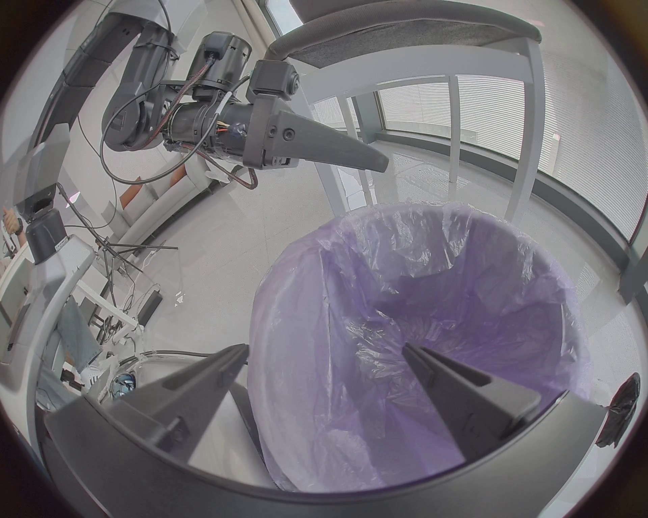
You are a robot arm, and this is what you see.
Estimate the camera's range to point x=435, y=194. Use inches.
Roughly 18.8 in
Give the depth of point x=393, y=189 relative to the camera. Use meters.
Roughly 0.566 m
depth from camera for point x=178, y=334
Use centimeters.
Roughly 50.4 cm
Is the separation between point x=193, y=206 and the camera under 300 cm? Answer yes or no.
Yes
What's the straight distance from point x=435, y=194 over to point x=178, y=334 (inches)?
Roughly 40.3 in
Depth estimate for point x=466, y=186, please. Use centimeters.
Roughly 45.1 cm
